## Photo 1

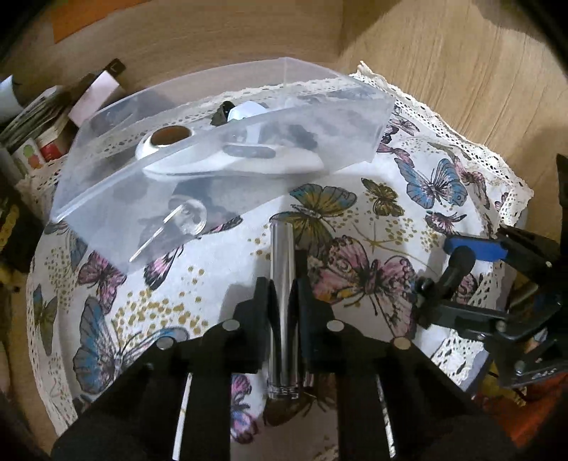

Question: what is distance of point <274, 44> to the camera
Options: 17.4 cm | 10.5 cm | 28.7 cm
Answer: 28.7 cm

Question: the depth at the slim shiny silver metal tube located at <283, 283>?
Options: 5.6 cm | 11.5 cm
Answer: 11.5 cm

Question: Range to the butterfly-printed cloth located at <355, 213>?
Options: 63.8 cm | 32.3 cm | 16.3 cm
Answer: 16.3 cm

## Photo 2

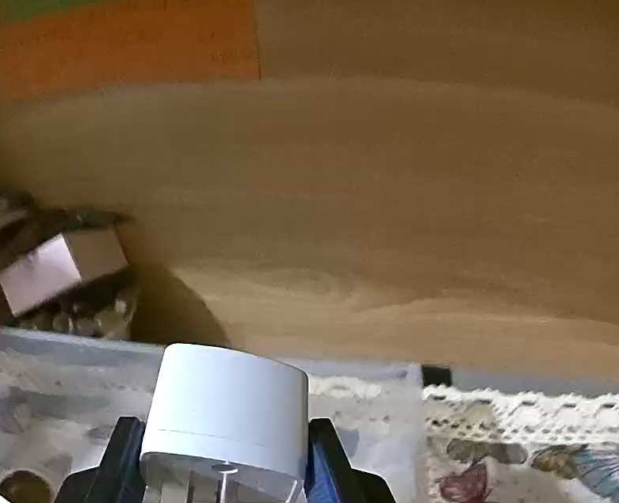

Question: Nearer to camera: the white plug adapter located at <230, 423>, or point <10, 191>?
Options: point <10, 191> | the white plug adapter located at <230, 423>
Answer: the white plug adapter located at <230, 423>

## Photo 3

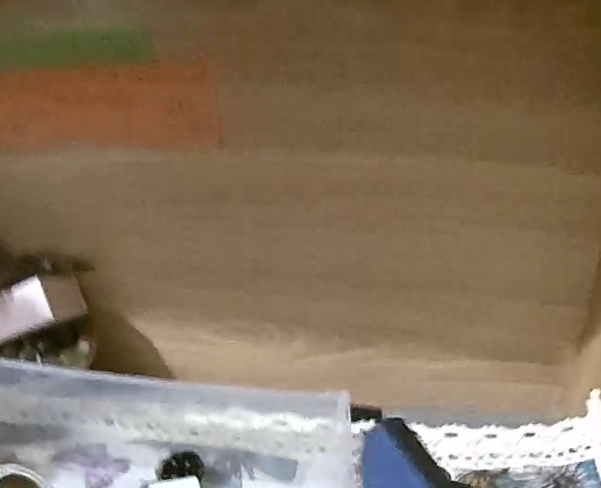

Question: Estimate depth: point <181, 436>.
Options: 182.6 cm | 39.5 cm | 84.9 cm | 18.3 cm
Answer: 39.5 cm

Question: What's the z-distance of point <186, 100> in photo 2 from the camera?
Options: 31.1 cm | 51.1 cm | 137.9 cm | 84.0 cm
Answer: 31.1 cm

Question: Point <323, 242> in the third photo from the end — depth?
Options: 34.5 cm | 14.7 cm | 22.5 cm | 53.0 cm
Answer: 14.7 cm

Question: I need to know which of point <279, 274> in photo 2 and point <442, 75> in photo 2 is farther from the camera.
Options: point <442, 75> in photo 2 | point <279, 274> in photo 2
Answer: point <279, 274> in photo 2

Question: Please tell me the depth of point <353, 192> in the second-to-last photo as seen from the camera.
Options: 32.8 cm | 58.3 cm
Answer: 32.8 cm

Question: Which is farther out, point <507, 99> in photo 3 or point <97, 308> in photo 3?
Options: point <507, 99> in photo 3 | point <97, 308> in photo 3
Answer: point <97, 308> in photo 3

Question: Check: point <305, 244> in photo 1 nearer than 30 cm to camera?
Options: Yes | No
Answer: Yes

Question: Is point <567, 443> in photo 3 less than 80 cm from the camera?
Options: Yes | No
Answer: Yes

